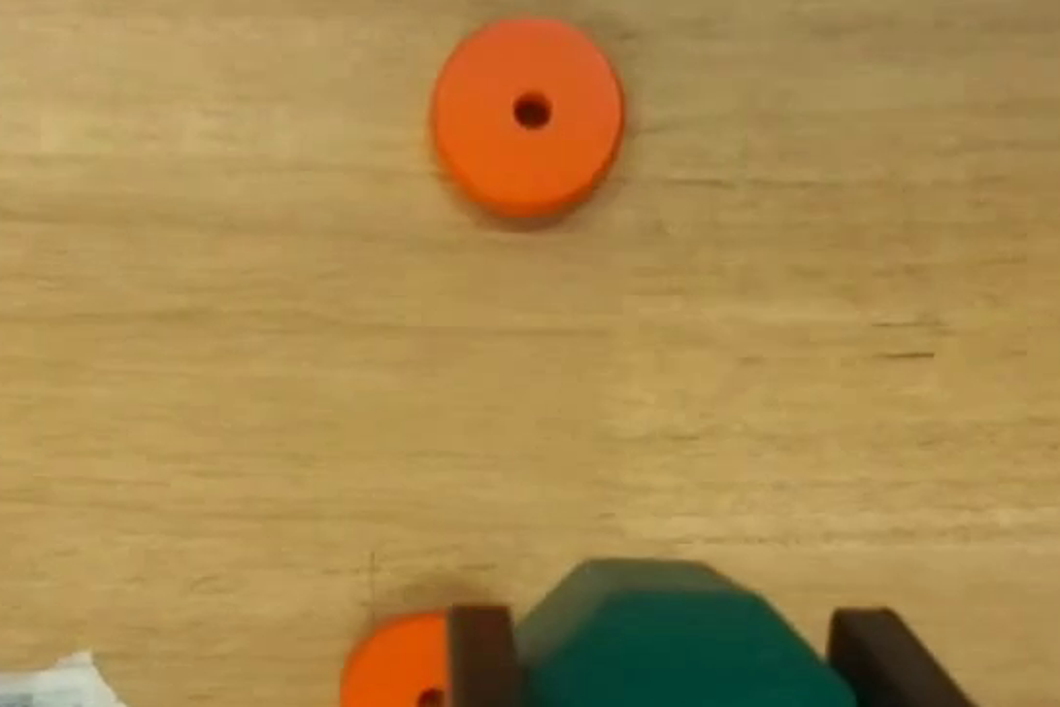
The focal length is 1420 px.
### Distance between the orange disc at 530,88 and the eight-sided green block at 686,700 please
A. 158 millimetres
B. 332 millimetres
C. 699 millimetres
A

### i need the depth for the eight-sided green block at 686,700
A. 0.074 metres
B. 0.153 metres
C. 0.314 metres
B

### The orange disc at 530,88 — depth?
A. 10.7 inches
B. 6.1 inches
A

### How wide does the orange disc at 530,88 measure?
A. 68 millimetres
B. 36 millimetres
B

